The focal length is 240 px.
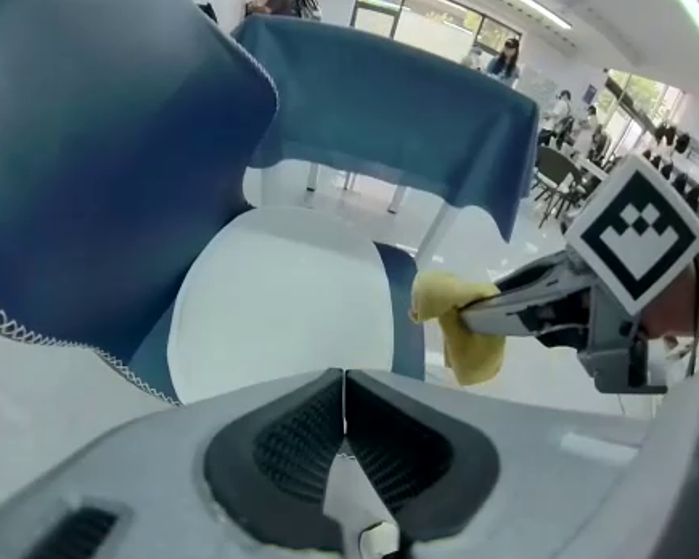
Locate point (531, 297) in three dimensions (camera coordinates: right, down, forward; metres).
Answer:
(0.131, 0.016, 0.154)

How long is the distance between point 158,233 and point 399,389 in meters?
0.316

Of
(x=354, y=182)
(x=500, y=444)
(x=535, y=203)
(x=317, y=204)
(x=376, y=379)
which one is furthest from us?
(x=535, y=203)

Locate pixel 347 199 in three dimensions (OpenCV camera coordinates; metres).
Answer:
(-0.008, -0.467, 1.371)

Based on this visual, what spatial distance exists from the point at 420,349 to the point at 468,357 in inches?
5.85

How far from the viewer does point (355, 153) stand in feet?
1.611

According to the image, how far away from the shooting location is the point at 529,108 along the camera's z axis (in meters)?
0.339

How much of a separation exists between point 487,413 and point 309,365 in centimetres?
24.5

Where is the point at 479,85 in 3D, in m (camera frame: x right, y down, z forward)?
(0.241, -0.346, 0.331)

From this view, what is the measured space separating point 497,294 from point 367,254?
10.36 inches

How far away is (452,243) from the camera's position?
1333 millimetres

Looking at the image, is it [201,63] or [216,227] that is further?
[216,227]

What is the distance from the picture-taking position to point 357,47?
31.6cm

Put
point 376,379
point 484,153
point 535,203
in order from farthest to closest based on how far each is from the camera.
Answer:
point 535,203
point 484,153
point 376,379

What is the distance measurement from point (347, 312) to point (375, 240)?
88.6cm

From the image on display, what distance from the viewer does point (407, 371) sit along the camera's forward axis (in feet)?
1.076

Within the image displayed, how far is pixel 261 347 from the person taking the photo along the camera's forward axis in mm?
283

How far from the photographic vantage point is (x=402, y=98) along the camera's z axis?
0.381 metres

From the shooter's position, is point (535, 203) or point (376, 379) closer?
point (376, 379)

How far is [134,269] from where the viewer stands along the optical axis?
0.221 metres

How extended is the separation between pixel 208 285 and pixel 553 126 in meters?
4.869

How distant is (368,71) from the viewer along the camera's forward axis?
0.349 m

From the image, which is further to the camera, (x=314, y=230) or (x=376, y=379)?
(x=314, y=230)
